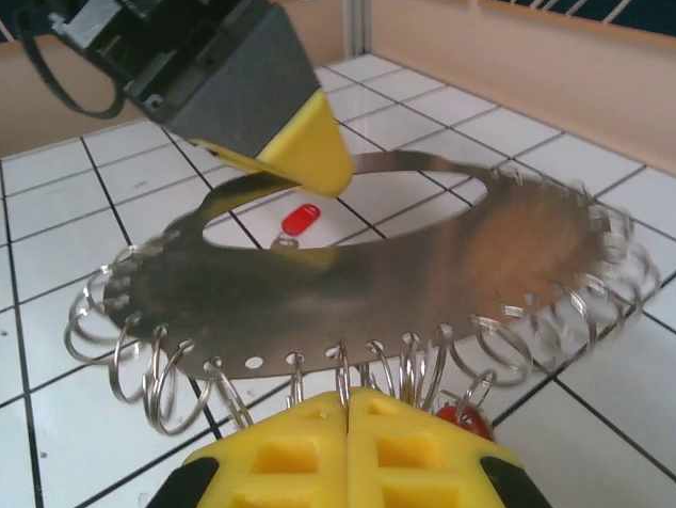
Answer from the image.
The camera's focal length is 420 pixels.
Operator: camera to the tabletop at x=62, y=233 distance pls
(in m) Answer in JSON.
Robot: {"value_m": 0.424}
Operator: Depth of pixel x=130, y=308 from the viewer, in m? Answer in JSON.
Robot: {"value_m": 0.120}
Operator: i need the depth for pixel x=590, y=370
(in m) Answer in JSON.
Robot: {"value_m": 0.279}
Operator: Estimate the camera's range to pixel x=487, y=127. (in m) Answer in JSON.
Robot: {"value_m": 0.538}
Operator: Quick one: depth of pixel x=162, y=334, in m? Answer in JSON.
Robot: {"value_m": 0.110}
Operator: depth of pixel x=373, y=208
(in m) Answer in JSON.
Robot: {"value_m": 0.426}
